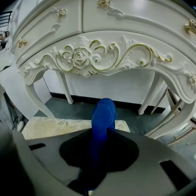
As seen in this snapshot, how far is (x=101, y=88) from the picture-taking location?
62.5cm

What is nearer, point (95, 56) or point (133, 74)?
point (95, 56)

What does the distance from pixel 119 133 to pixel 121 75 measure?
1.701ft

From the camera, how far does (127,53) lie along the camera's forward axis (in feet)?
0.238

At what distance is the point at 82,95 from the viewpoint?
2.443 ft

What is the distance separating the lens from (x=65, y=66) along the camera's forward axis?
112 millimetres

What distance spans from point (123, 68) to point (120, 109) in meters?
0.668

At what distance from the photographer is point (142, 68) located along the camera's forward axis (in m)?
0.079

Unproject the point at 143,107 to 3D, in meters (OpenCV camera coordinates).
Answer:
(0.484, 0.102, 0.508)

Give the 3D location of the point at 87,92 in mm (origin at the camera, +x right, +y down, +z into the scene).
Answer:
(-134, -64, 703)

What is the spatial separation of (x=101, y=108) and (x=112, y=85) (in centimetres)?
50.9

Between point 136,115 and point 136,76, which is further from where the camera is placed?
point 136,115

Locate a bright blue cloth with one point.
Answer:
[102, 114]

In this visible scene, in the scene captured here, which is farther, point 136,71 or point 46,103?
point 46,103

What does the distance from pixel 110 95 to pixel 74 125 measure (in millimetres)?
565

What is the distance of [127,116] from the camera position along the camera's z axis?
60.2cm

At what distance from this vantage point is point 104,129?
86 mm

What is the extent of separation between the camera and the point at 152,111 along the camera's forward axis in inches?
22.23
